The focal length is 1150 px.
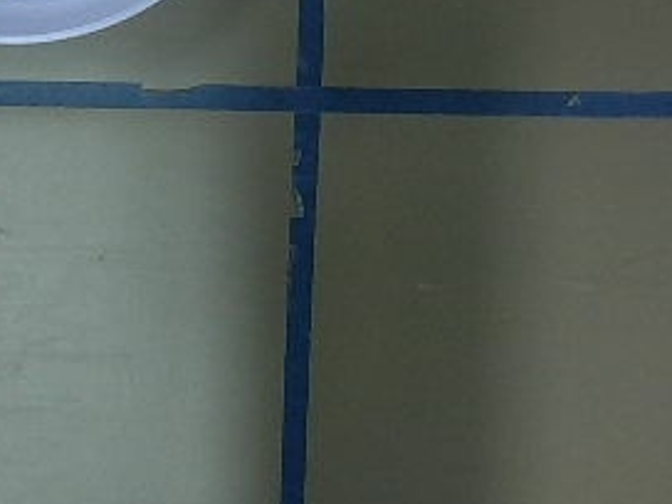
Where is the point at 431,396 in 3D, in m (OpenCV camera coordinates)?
(0.038, 0.058, 0.476)

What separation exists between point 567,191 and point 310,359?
12.1cm

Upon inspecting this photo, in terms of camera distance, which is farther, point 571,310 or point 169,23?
point 571,310

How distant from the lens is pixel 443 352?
1.547 ft

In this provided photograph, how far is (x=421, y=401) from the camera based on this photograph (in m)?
0.476

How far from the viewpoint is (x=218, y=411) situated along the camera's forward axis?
18.43 inches

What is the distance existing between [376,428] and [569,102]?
15.1 cm

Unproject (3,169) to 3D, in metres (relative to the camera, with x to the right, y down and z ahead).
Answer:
(-0.129, -0.032, 0.434)

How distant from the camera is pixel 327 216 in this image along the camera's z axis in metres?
0.453

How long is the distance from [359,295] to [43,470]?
0.148 metres

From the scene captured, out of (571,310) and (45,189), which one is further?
(571,310)

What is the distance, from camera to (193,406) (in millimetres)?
466

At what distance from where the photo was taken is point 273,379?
18.40 inches

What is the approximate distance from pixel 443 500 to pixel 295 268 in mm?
117

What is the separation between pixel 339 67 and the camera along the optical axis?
0.438 m

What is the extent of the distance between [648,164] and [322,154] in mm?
128

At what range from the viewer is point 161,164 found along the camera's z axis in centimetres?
44.0

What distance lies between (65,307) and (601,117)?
0.223 m

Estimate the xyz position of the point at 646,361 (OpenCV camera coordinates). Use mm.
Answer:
(124, 44, 483)

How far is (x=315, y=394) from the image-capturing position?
0.470m

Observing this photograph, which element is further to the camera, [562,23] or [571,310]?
[571,310]
